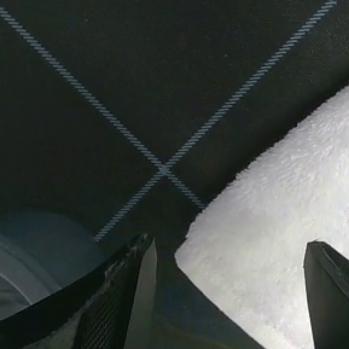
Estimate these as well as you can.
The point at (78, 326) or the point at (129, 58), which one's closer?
point at (78, 326)
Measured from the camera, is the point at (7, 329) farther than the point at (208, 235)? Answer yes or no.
No.
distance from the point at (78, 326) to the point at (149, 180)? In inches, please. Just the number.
5.4
